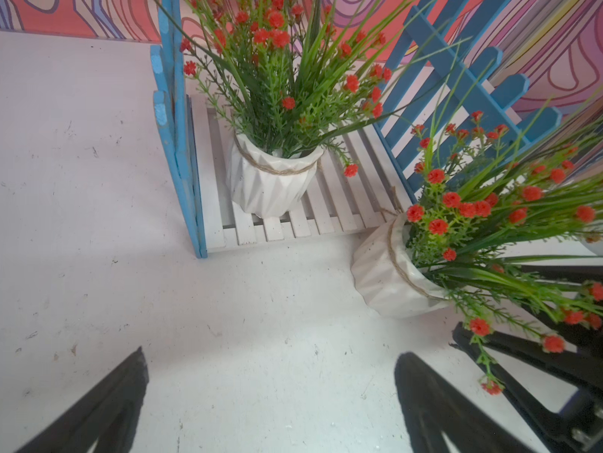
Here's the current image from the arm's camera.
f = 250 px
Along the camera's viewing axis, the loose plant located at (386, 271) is 9 in out.
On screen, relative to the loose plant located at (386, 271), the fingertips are lower.
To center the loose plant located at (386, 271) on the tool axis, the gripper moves 4 in to the right and 2 in down.
